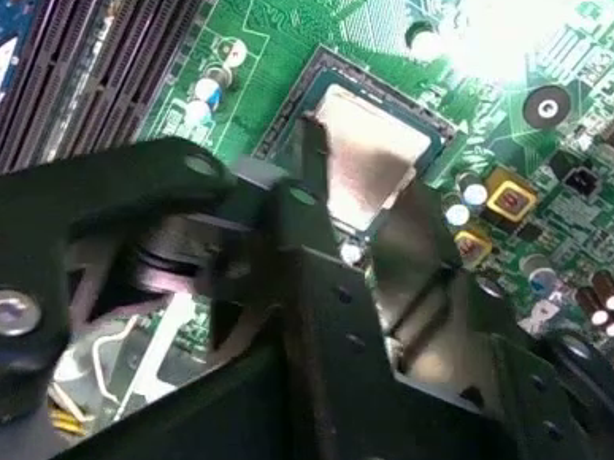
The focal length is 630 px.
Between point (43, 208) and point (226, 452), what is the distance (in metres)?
0.041

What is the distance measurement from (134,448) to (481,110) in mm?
128

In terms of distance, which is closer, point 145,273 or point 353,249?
point 145,273

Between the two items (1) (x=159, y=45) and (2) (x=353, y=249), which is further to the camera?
(2) (x=353, y=249)

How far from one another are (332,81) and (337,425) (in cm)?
10.4

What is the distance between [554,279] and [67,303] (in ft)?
0.489

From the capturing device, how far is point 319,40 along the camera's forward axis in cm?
15.2

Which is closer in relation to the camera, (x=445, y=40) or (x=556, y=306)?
(x=445, y=40)

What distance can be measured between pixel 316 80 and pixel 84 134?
61mm

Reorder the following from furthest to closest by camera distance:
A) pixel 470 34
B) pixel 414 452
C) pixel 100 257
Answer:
1. pixel 470 34
2. pixel 100 257
3. pixel 414 452

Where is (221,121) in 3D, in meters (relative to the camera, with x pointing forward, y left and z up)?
(0.164, 0.022, 0.028)

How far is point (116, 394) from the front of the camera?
0.609 ft

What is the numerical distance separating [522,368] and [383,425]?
3.6 centimetres

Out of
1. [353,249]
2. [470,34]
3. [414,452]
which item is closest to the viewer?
[414,452]

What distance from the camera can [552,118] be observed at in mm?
163

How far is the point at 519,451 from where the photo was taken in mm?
82

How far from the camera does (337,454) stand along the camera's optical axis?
0.066 m

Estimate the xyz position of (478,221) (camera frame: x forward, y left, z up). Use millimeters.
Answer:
(180, -49, 3)

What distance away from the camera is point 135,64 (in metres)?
0.153

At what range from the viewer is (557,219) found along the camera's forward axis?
0.590 ft

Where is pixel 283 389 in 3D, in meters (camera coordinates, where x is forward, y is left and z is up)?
(0.079, 0.003, -0.020)

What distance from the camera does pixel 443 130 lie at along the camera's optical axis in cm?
16.3

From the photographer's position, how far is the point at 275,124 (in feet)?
0.532
